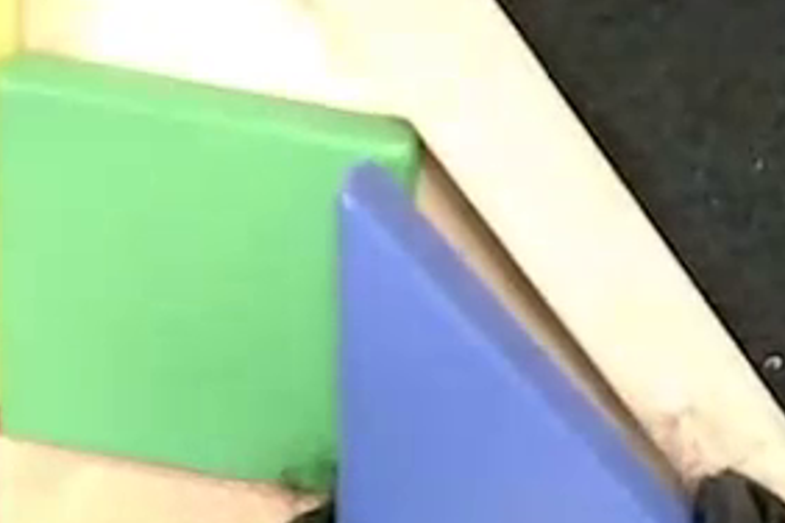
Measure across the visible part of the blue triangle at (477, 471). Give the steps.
Real size ≈ 3.1 cm
Edges: (337, 474), (660, 468)
Size in the image = √((660 - 337)² + (474 - 468)²) = 323 px
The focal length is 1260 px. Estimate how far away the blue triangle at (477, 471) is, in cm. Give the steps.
Distance = focal length · real size / size in the image = 1260 · 3.1 / 323 = 12.1 cm
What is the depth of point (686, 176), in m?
0.123
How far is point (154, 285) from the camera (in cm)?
12.4
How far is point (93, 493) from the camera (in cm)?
13.4
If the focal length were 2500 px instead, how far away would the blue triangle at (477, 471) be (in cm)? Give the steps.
Distance = focal length · real size / size in the image = 2500 · 3.1 / 323 = 24.0 cm
